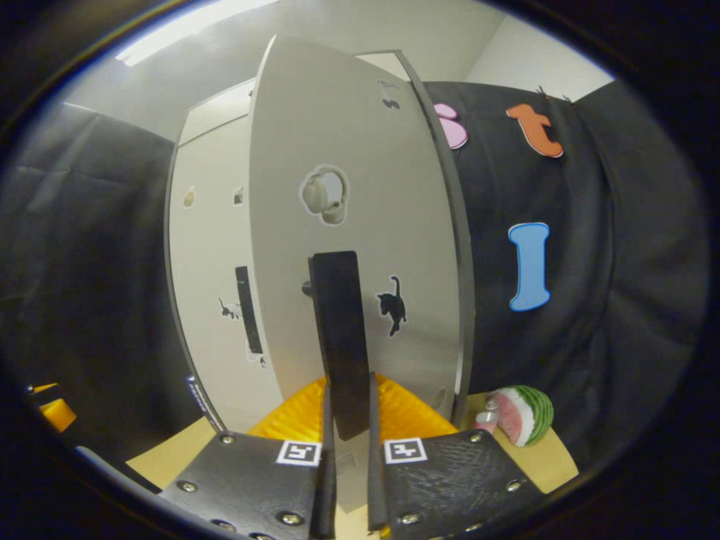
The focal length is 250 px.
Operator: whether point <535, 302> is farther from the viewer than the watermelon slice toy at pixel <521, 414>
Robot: Yes.
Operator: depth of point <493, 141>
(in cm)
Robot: 59.3 centimeters.
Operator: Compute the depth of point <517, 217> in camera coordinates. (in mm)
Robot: 612 millimeters.
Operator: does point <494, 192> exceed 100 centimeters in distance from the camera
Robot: No.
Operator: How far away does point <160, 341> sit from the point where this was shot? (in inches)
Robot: 21.7 inches.
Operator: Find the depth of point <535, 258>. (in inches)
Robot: 24.1 inches.
